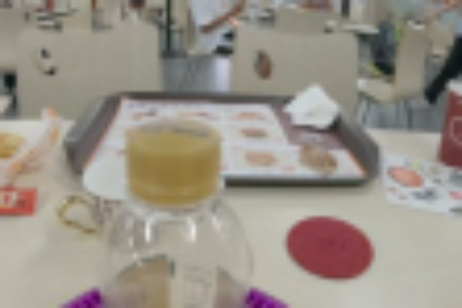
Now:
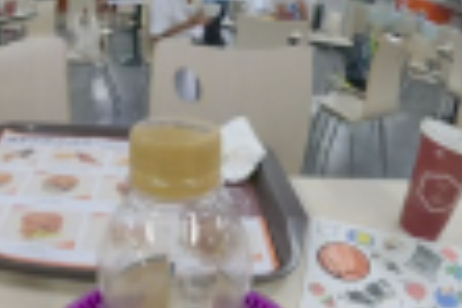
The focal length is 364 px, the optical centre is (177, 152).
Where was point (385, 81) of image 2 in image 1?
[411, 65]
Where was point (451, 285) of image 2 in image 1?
out of view
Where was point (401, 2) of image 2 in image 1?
out of view
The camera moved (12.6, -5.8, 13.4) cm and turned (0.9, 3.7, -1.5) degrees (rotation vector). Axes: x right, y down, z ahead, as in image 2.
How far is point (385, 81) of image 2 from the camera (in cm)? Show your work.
Match in image 1: (411, 65)
Lens distortion: too large to triangulate
Depth by eye ≈ 162.2 cm
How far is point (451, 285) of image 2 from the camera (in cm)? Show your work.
Match in image 1: out of view, so can't triangulate
Depth by eye ≈ 27.5 cm
